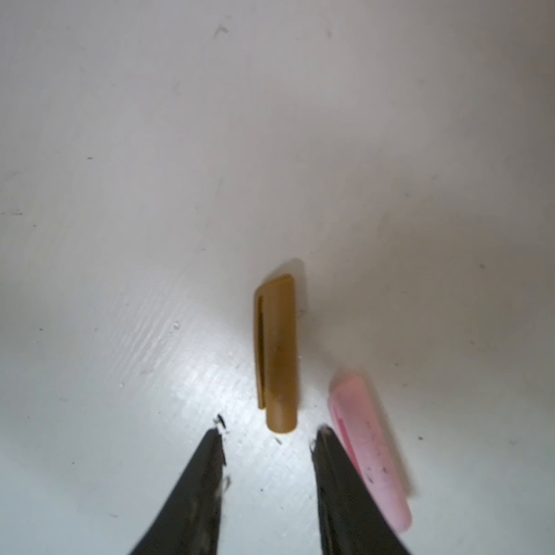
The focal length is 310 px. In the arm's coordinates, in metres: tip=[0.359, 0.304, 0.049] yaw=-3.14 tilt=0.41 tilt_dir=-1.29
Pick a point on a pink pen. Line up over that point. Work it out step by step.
Pink pen: pixel (351, 405)
Going straight down, the gripper lands at: (273, 397)
Offset right in the image ≈ 0.031 m
Offset up in the image ≈ -0.002 m
Image right, in the arm's axes = (cos(yaw), sin(yaw)) = (cos(-3.14), sin(-3.14)) = (-1.000, -0.002)
Image up, in the arm's axes = (-sin(yaw), cos(yaw)) = (0.002, -1.000)
Move = offset right · image right + offset up · image up = 0.031 · (-1.000, -0.002) + (-0.002) · (0.002, -1.000) = (-0.031, 0.002) m
New position = tip + move = (0.359, 0.304) + (-0.031, 0.002) = (0.328, 0.306) m
Length of the move = √((-0.031)² + 0.002²) = 0.031 m
Lined up to begin with (within 0.02 m)? 0.031 ≥ 0.02, so no
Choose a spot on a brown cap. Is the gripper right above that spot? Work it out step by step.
Brown cap: pixel (274, 295)
Going straight down, the gripper lands at: (273, 397)
Offset right in the image ≈ 0.000 m
Offset up in the image ≈ 0.038 m
Image right, in the arm's axes = (cos(yaw), sin(yaw)) = (cos(-3.14), sin(-3.14)) = (-1.000, -0.002)
Image up, in the arm's axes = (-sin(yaw), cos(yaw)) = (0.002, -1.000)
Move = offset right · image right + offset up · image up = 0.000 · (-1.000, -0.002) + 0.038 · (0.002, -1.000) = (0.000, -0.038) m
New position = tip + move = (0.359, 0.304) + (0.000, -0.038) = (0.359, 0.266) m
Length of the move = √(0.000² + (-0.038)²) = 0.038 m
Lined up (within 0.02 m)? 0.038 ≥ 0.02, so no
